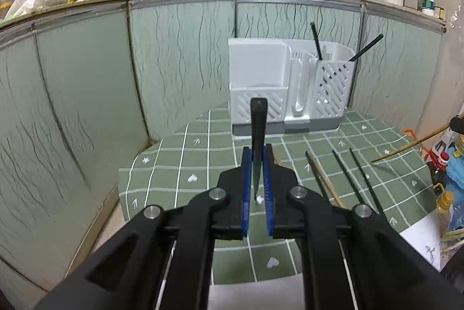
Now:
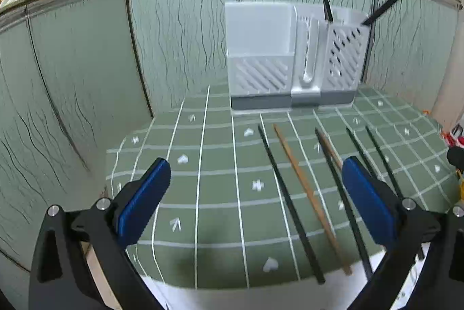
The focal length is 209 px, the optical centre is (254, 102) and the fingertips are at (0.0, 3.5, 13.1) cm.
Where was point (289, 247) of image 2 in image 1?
[287, 248]
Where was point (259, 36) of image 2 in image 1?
[258, 71]
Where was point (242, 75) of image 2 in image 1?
[242, 105]
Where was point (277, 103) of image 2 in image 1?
[272, 129]
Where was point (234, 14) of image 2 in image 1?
[235, 52]
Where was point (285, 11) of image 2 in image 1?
[280, 50]
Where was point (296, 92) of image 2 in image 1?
[289, 120]
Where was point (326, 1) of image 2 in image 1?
[317, 42]
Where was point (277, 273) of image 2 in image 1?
[278, 269]
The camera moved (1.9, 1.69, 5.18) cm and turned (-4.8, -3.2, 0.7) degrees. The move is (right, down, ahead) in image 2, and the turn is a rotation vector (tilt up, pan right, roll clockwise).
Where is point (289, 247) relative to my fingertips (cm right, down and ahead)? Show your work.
Same point in image 1: (287, 248)
Lens distortion: too large to triangulate
Depth ≈ 17.4 cm
Right of the camera ≈ 3.5 cm
Down from the camera ≈ 14.8 cm
From the fingertips = (right, down, depth) − fingertips = (3.5, 14.8, 17.4) − (0.0, 3.5, 13.1) = (3.5, 11.3, 4.3) cm
Is that point where the fingertips would close? no
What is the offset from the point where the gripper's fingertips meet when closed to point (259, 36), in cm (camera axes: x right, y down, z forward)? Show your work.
Same point in image 1: (258, 71)
Lens distortion: too large to triangulate
Depth ≈ 31.3 cm
Right of the camera ≈ 0.7 cm
Down from the camera ≈ -10.4 cm
From the fingertips = (right, down, depth) − fingertips = (0.7, -10.4, 31.3) − (0.0, 3.5, 13.1) = (0.7, -13.9, 18.2) cm
Is that point where the fingertips would close? no
